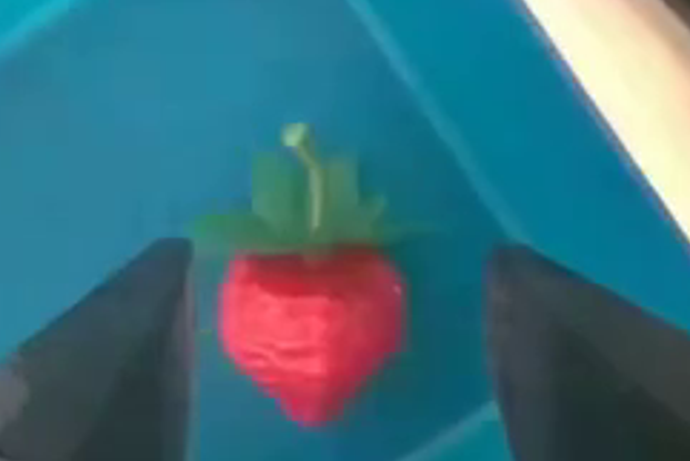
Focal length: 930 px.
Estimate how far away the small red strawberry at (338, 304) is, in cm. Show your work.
Physical span ≈ 3.5 cm
Opposite edges: (239, 212), (392, 354)
Apparent span = √((392 - 239)² + (354 - 212)²) = 209 px
Depth = focal length × physical span / apparent span = 930 × 3.5 / 209 = 15.6 cm
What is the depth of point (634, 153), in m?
0.175
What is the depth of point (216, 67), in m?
0.181
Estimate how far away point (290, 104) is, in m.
0.180
